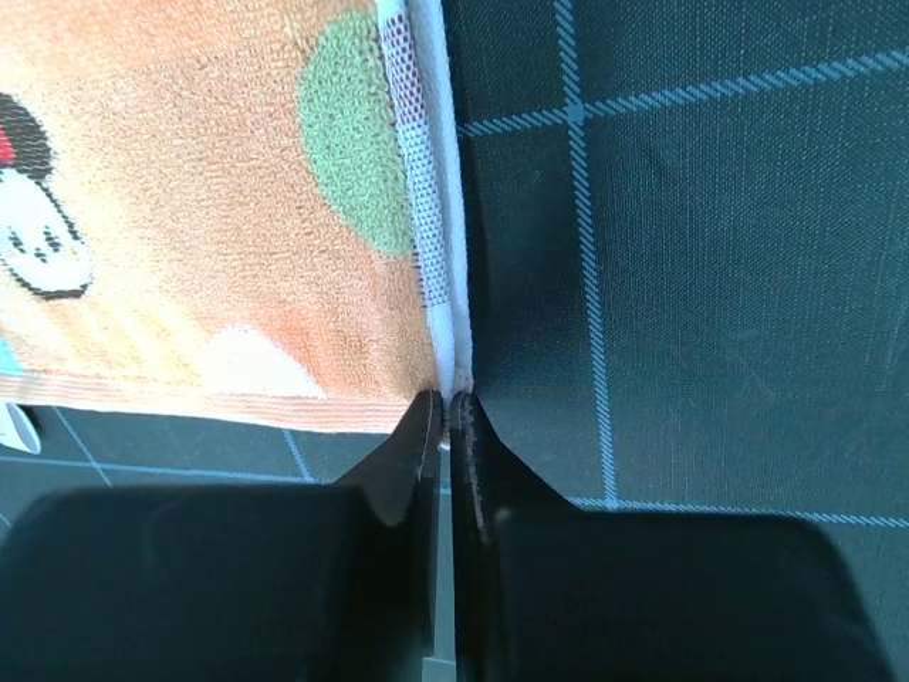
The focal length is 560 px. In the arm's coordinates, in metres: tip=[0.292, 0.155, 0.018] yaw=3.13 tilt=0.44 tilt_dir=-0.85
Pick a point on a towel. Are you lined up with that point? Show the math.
Towel: at (222, 249)
Spot straight below the gripper: (446, 407)
Offset right in the image ≈ -0.061 m
Offset up in the image ≈ 0.037 m
Image right, in the arm's axes = (cos(yaw), sin(yaw)) = (cos(3.13), sin(3.13)) = (-1.000, 0.012)
Image up, in the arm's axes = (-sin(yaw), cos(yaw)) = (-0.012, -1.000)
Move = offset right × image right + offset up × image up = -0.061 × (-1.000, 0.012) + 0.037 × (-0.012, -1.000) = (0.061, -0.038) m
Target = tip + move = (0.292, 0.155) + (0.061, -0.038) = (0.353, 0.117) m
Length of the move = √(0.061² + (-0.038)²) = 0.072 m
Lined up (within 0.02 m)? 0.072 ≥ 0.02, so no
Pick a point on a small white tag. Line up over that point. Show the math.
Small white tag: at (17, 429)
Spot straight below the gripper: (446, 407)
Offset right in the image ≈ -0.189 m
Offset up in the image ≈ -0.060 m
Image right, in the arm's axes = (cos(yaw), sin(yaw)) = (cos(3.13), sin(3.13)) = (-1.000, 0.012)
Image up, in the arm's axes = (-sin(yaw), cos(yaw)) = (-0.012, -1.000)
Move = offset right × image right + offset up × image up = -0.189 × (-1.000, 0.012) + (-0.060) × (-0.012, -1.000) = (0.190, 0.058) m
Target = tip + move = (0.292, 0.155) + (0.190, 0.058) = (0.482, 0.213) m
Length of the move = √(0.190² + 0.058²) = 0.199 m
Already lined up (within 0.02 m)? 0.199 ≥ 0.02, so no
